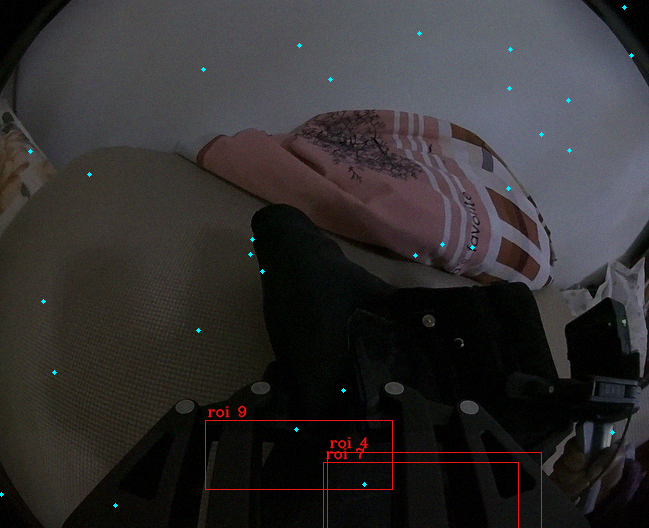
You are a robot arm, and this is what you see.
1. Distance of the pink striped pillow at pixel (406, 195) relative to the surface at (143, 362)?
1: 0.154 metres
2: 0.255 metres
2
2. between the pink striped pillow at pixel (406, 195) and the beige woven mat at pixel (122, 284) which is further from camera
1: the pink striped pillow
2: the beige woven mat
1
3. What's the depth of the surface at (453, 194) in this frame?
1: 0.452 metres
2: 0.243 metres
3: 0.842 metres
2
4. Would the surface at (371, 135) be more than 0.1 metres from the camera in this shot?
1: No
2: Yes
2
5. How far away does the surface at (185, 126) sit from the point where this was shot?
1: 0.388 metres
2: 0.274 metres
2
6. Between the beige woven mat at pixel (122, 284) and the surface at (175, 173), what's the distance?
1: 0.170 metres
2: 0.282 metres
1
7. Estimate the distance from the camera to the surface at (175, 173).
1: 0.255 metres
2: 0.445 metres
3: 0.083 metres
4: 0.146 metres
1
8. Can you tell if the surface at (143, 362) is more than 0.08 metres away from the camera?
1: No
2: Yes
2
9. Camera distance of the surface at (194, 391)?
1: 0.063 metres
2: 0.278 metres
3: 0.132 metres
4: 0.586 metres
3
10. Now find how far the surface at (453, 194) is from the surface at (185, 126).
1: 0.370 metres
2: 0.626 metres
1
